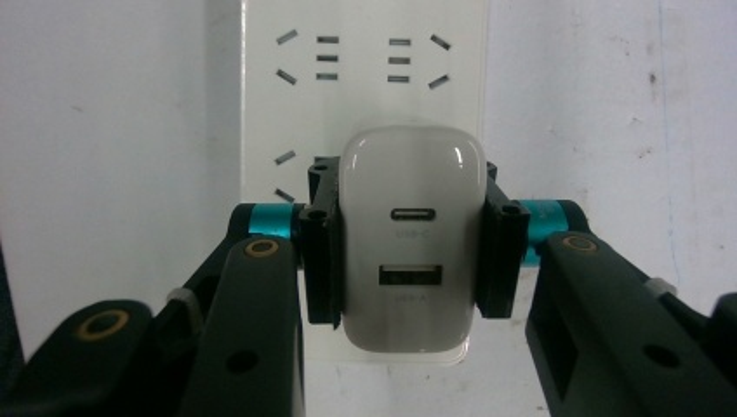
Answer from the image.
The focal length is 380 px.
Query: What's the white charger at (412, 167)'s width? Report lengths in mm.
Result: ~33 mm
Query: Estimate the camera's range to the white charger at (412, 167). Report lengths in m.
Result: ~0.089 m
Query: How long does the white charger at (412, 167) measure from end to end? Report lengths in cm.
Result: ~5.8 cm
